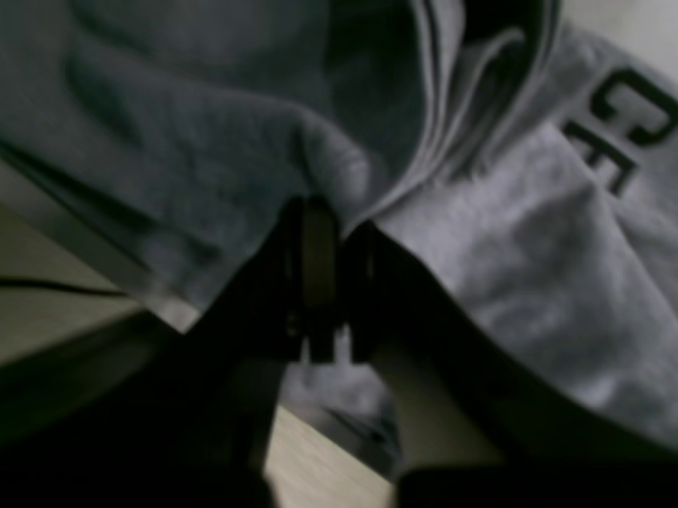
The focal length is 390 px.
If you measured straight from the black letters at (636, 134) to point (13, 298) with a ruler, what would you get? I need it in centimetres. 139.0 centimetres
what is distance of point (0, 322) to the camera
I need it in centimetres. 107.6 centimetres
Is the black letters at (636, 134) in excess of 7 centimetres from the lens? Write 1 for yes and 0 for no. 1
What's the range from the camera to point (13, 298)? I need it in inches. 42.1 inches
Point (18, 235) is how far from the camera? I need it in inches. 40.6 inches
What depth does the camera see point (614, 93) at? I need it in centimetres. 15.3 centimetres
